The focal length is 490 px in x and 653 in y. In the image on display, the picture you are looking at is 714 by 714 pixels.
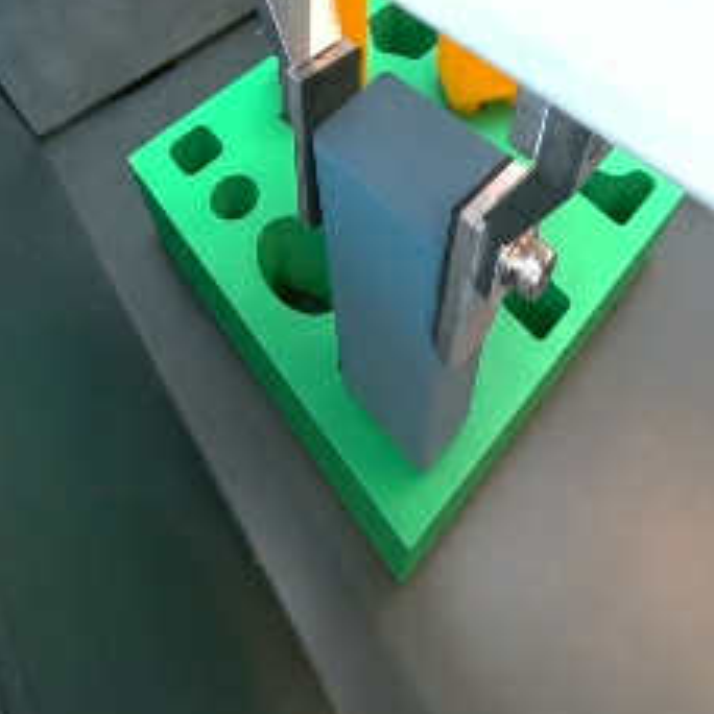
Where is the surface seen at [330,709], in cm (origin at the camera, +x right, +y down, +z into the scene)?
(-1.2, 11.5, 21.0)

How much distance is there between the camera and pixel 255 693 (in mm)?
167

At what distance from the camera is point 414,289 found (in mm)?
142

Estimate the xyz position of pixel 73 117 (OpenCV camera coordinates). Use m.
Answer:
(-0.214, -0.136, 0.368)

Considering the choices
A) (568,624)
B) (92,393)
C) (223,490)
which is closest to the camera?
(92,393)

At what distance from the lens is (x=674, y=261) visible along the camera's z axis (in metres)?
0.31

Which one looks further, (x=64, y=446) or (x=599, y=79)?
(x=64, y=446)

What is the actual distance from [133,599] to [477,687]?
0.503 ft

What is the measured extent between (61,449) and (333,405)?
0.11 metres

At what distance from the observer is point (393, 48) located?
368 mm

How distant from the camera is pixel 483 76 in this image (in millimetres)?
270

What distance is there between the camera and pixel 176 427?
257 mm

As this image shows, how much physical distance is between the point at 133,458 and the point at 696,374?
0.979 ft

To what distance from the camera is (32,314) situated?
19.3cm

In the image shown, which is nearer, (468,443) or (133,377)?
(468,443)

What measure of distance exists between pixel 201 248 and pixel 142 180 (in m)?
0.06

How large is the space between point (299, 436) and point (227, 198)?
0.11 m

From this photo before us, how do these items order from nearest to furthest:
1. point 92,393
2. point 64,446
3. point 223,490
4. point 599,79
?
point 599,79, point 64,446, point 92,393, point 223,490

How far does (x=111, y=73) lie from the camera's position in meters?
0.37

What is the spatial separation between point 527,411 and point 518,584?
0.206 ft

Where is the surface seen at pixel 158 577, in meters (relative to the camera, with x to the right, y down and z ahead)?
(-0.065, 0.054, 0.159)

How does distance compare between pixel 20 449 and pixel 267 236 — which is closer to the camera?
pixel 20 449

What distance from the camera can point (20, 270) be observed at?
206mm
